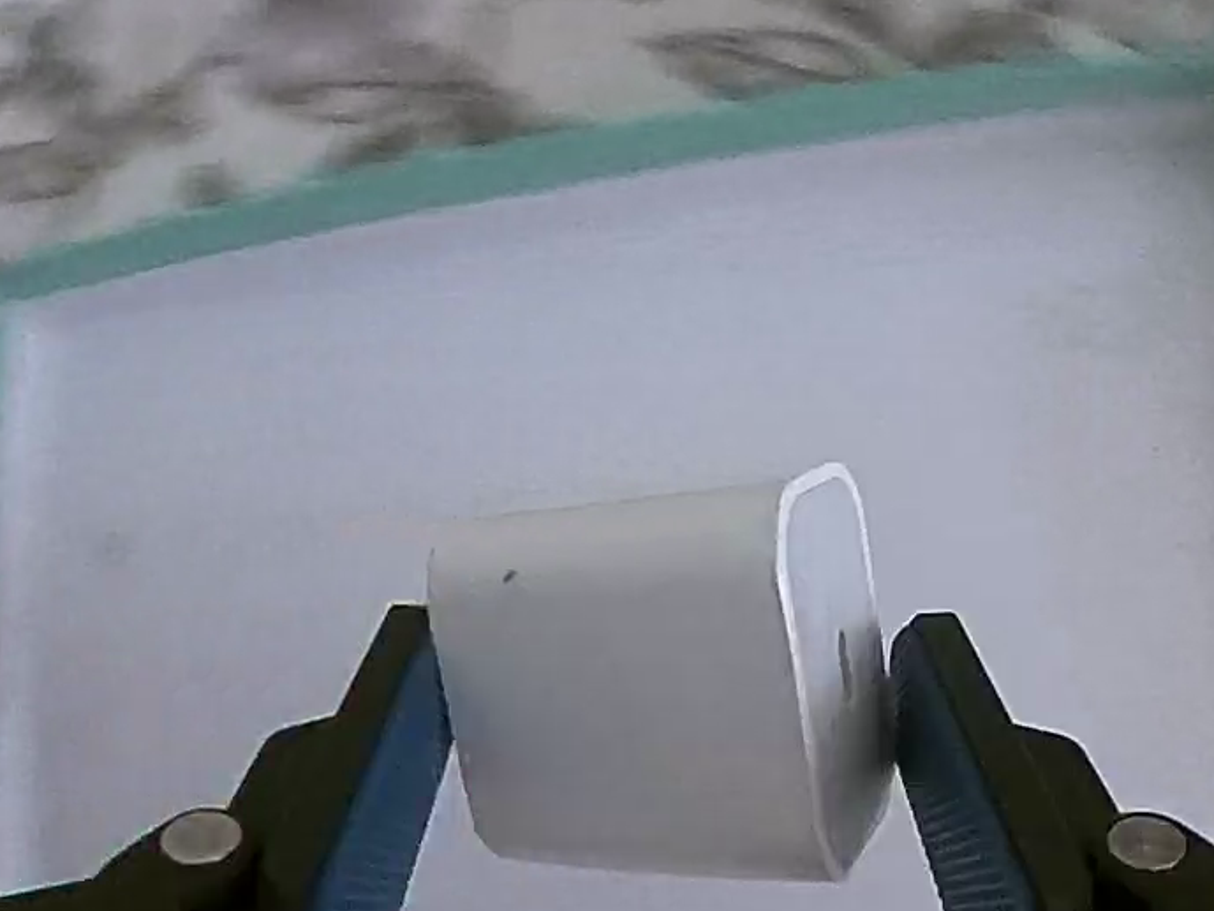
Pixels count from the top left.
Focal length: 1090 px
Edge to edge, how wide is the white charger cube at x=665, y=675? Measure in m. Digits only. 0.046
